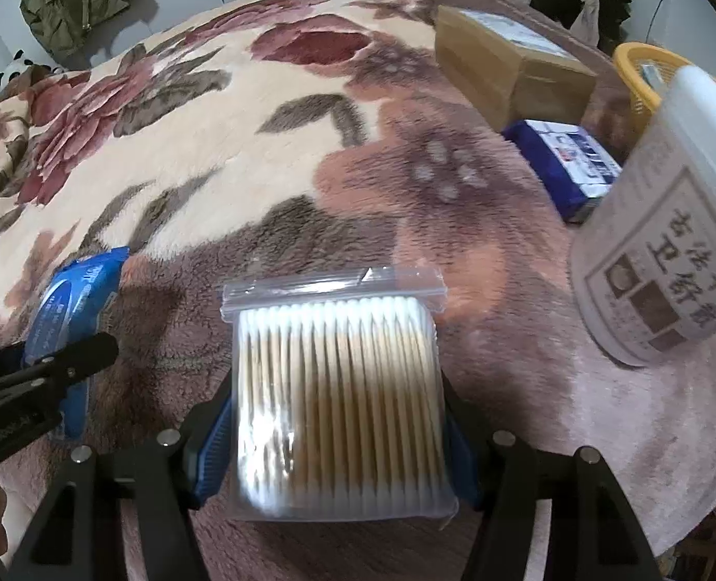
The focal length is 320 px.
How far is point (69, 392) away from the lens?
100 millimetres

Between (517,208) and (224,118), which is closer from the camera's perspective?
(517,208)

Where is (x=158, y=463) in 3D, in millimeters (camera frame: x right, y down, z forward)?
(-47, 42, 58)

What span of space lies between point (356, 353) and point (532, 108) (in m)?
0.236

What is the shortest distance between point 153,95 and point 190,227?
384 millimetres

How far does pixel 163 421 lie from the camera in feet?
0.492

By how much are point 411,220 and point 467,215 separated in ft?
0.109

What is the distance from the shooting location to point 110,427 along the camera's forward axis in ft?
0.483

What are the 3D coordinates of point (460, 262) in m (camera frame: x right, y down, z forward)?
(0.054, -0.015, 0.162)

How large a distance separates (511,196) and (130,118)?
1.786 ft

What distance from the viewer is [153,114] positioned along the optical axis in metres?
0.333

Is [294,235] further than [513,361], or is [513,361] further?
[294,235]

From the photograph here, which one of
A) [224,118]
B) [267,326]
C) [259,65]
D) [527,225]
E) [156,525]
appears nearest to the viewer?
[156,525]

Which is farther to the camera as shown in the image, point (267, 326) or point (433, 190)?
point (433, 190)

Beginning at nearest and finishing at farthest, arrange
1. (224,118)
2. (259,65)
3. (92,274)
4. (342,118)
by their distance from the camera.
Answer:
(92,274) < (342,118) < (224,118) < (259,65)

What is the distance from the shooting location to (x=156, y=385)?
0.162m

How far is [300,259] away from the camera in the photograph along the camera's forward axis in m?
0.182

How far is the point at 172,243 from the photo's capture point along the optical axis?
0.668ft

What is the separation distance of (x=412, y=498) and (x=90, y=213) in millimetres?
379

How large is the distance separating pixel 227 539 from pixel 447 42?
0.440 m

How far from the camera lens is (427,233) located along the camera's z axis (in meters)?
0.173

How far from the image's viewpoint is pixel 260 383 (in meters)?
0.092

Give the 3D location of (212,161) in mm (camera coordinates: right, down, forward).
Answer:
(-121, -111, 234)
